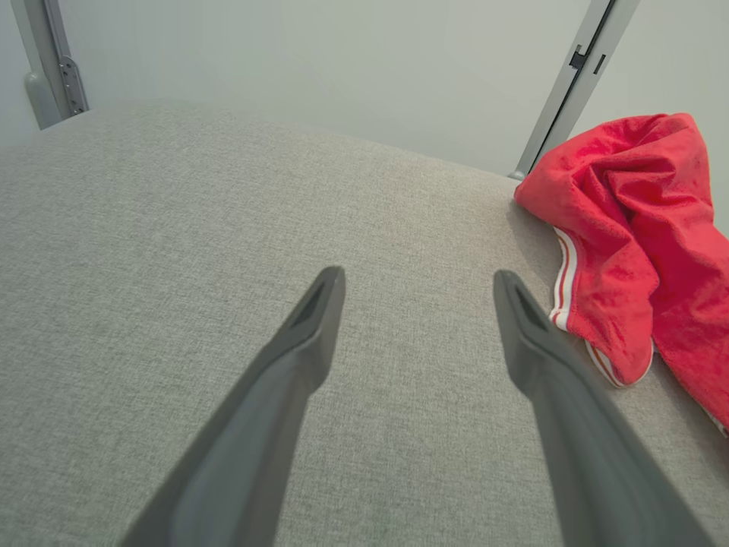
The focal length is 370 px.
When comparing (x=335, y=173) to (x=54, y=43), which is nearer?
(x=335, y=173)

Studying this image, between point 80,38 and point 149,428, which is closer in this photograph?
point 149,428

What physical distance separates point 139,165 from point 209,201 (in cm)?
8.0

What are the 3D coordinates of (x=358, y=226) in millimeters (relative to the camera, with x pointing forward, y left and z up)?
(300, 5, 39)

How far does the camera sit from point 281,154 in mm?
371

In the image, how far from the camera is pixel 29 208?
27.0cm

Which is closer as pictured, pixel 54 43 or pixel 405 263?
pixel 405 263

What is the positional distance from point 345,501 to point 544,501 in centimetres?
10.0

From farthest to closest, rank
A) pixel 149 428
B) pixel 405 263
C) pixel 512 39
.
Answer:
pixel 512 39 → pixel 405 263 → pixel 149 428

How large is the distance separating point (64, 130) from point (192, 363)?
0.30 meters

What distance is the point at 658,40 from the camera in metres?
0.58

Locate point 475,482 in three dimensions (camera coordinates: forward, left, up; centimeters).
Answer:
(18.1, -5.5, -10.4)

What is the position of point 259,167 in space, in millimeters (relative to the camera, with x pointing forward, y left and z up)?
(346, 95, 97)

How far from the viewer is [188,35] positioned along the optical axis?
2.375 ft

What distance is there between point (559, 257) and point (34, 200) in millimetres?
410

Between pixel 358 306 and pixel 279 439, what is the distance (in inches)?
6.84

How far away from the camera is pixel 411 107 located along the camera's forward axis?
2.427ft

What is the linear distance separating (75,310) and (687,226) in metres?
0.37

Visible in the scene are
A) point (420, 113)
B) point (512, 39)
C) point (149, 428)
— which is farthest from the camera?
point (420, 113)

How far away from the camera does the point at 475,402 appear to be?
207 millimetres

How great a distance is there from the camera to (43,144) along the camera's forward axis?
336mm

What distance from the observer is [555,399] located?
6.6 centimetres

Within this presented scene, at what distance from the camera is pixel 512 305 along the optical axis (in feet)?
0.28
